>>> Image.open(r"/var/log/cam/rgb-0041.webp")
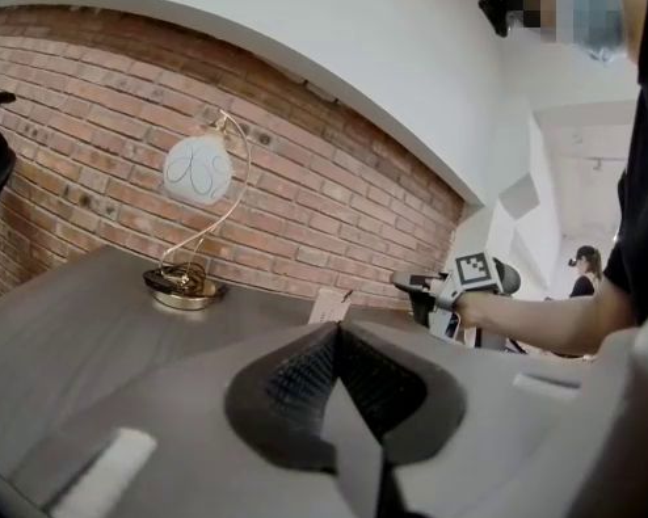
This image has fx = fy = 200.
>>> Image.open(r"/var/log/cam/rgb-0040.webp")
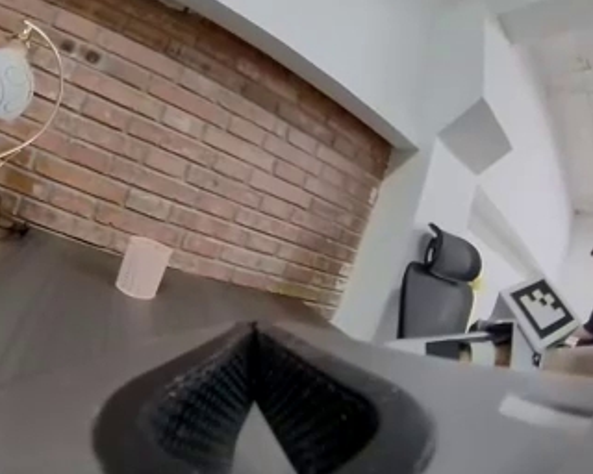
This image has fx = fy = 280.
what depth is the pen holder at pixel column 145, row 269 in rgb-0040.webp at Approx. 0.479 m
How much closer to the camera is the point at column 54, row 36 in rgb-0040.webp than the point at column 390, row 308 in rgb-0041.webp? 0.494 m
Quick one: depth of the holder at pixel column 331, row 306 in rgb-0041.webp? Approx. 0.492 m
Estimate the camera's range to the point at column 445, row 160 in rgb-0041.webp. Approx. 0.642 m
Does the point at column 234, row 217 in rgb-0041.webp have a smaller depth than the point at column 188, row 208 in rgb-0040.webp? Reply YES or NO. YES
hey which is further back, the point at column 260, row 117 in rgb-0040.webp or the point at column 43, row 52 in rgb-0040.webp The point at column 260, row 117 in rgb-0040.webp
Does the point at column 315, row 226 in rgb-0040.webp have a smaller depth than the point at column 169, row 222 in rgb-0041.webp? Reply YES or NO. NO
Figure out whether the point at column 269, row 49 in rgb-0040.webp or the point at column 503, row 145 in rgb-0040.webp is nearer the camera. The point at column 269, row 49 in rgb-0040.webp
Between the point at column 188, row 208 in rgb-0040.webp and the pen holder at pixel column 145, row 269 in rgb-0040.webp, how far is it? Approx. 0.272 m
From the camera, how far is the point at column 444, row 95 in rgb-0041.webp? Approx. 0.565 m
